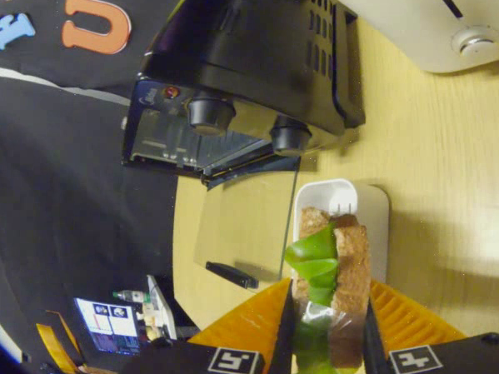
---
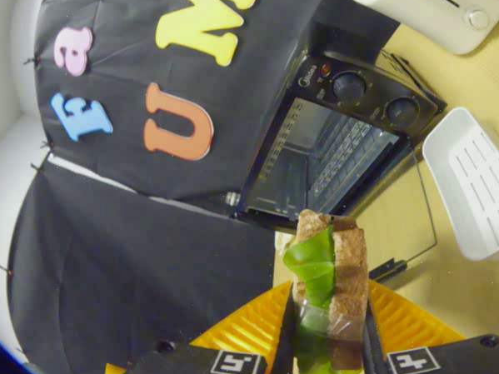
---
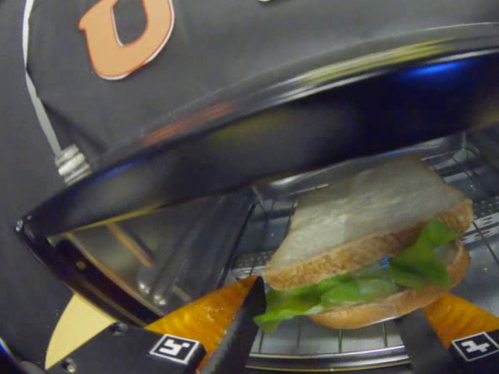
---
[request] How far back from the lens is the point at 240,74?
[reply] That's 441 millimeters.
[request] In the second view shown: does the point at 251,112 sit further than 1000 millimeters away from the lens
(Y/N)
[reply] N
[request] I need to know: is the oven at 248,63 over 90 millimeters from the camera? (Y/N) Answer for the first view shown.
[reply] Y
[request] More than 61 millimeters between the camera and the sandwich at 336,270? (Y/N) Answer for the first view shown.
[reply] Y
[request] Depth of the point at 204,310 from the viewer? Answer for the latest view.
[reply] Roughly 114 millimeters.
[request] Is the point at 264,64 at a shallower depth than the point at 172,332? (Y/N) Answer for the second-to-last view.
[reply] Y
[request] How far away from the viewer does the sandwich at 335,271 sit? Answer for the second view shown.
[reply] It's roughly 105 millimeters from the lens.
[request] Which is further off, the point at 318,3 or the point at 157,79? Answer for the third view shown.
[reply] The farther one is the point at 157,79.
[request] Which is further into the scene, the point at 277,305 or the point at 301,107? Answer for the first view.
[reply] Farther: the point at 301,107
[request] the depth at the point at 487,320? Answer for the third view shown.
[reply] Somewhere near 64 millimeters.
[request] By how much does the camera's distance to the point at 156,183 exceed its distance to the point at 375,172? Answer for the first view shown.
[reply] That's about 1063 millimeters.
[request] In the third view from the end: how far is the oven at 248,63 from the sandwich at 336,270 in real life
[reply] It's about 156 millimeters.
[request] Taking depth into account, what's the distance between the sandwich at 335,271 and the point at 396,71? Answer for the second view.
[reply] That's roughly 301 millimeters.
